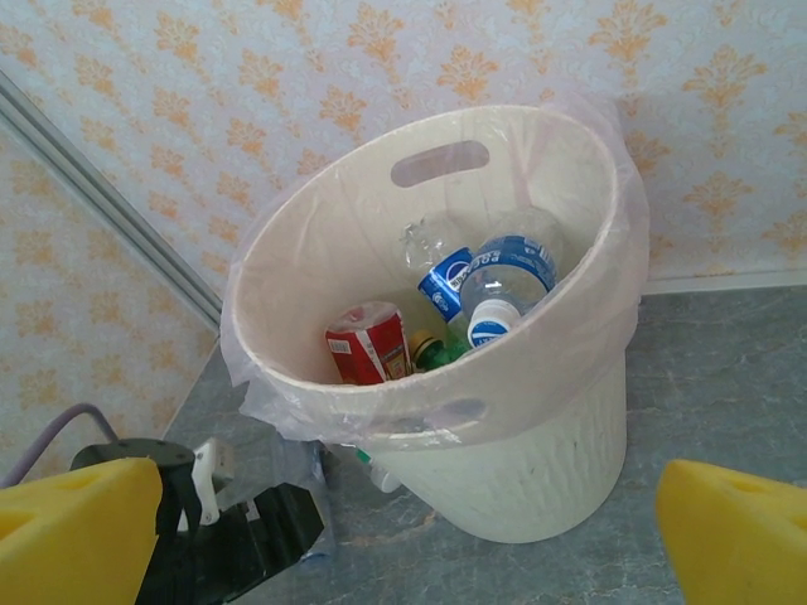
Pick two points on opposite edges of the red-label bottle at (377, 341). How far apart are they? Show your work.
Actual size ≈ 6.1 cm
Edges: (332, 353), (404, 335)
Size in the image = √((404 - 332)² + (353 - 335)²) = 74 px
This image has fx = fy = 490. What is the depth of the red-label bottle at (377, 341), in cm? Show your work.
Distance from the camera = focal length × actual size / size in the image = 490 × 6.1 / 74 = 40.4 cm
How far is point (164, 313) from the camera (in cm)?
82.8
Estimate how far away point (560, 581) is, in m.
0.411
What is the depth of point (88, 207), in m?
0.721
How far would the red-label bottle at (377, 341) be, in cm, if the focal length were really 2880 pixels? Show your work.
Distance from the camera = focal length × actual size / size in the image = 2880 × 6.1 / 74 = 237.4 cm
